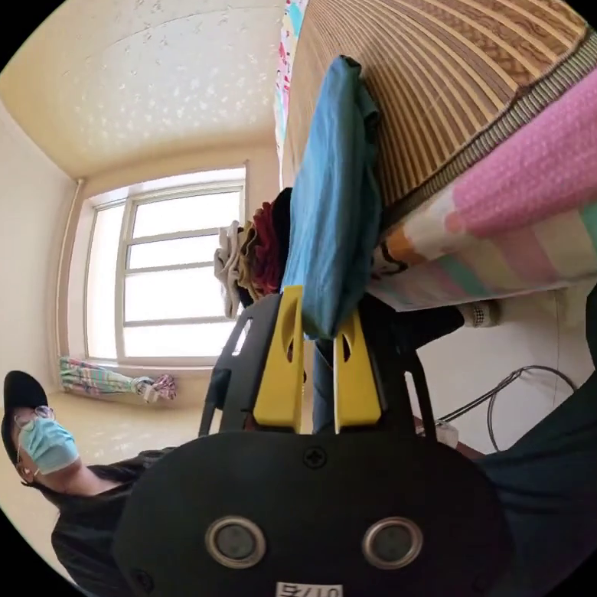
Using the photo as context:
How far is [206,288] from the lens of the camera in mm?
2124

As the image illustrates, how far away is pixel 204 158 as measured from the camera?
195.5 centimetres

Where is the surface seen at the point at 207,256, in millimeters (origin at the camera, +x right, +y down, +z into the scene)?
(-967, -439, 2142)

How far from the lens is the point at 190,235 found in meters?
2.131

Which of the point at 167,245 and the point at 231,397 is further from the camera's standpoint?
the point at 167,245

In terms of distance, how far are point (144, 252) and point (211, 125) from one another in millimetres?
1561

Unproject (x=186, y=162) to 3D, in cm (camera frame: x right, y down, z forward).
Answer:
(-128.0, -149.0, 194.9)

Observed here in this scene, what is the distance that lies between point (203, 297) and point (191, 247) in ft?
1.825

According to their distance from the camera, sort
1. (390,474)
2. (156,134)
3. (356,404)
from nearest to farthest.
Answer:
(390,474)
(356,404)
(156,134)

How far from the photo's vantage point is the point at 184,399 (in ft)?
6.280

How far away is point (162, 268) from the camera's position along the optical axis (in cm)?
211.2

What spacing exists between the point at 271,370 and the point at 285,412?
0.054 ft

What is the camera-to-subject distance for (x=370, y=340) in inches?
3.22

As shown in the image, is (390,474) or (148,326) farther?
(148,326)

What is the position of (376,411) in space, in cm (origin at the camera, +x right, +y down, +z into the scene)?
(2.4, 3.6, 6.0)

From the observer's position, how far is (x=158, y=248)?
2.132m

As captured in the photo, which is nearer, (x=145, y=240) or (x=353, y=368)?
(x=353, y=368)

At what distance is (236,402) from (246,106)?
2.275 meters

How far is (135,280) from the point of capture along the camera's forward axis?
6.904 feet

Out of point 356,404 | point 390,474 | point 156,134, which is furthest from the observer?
point 156,134

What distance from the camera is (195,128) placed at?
1639mm

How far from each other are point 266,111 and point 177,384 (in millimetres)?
2761

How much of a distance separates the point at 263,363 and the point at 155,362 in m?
2.529
